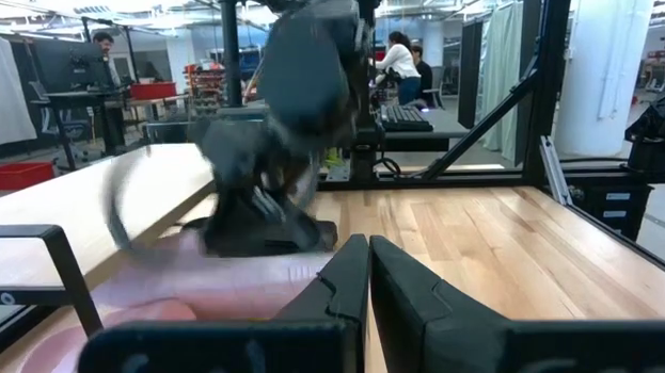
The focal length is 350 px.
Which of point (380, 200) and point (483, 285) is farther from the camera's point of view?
point (380, 200)

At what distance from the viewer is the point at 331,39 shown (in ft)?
0.769

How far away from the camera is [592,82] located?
3.406 metres

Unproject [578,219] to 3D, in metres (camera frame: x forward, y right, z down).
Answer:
(0.589, 0.426, 0.056)

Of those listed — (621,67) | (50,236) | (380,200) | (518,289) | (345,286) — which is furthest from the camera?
(621,67)

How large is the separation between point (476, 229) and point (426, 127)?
0.557 metres

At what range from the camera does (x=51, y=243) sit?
179 mm

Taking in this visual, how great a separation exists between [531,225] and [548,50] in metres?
0.344

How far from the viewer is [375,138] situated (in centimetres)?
74.3

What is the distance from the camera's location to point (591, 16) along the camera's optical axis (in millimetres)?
3259

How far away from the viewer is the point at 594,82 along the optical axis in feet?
11.162

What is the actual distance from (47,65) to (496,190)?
13.937 ft

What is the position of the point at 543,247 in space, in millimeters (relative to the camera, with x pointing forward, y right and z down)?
(506, 314, 91)

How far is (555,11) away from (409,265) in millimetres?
758

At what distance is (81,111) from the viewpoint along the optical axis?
3.533m

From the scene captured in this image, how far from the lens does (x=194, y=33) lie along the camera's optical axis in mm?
3986

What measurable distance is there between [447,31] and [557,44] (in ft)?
11.130

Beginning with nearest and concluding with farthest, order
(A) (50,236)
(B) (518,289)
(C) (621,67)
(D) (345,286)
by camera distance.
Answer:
1. (D) (345,286)
2. (A) (50,236)
3. (B) (518,289)
4. (C) (621,67)

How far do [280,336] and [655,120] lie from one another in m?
1.021

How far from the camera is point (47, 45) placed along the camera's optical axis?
332.6 centimetres

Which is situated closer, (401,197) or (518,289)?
(518,289)

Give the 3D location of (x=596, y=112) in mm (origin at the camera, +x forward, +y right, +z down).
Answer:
(3457, 2683, -755)

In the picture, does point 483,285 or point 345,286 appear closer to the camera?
point 345,286
